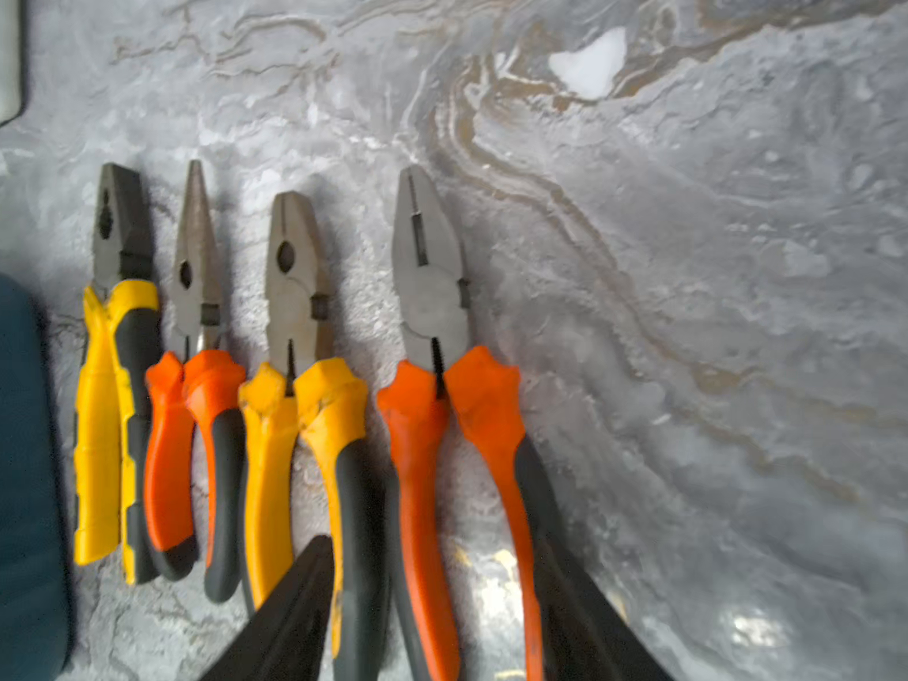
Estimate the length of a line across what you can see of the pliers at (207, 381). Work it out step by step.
Real span ≈ 3.7 cm
Endpoints: (146, 380), (242, 382)
Apparent span = √((242 − 146)² + (382 − 380)²) = 96 px
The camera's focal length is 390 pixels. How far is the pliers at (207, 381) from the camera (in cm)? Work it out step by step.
Depth = focal length × real span ÷ apparent span = 390 × 3.7 ÷ 96 = 15.0 cm
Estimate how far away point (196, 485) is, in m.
0.175
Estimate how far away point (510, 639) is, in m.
0.121
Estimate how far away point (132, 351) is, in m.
0.171
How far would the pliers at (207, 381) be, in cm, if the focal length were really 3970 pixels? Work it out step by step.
Depth = focal length × real span ÷ apparent span = 3970 × 3.7 ÷ 96 = 153.0 cm
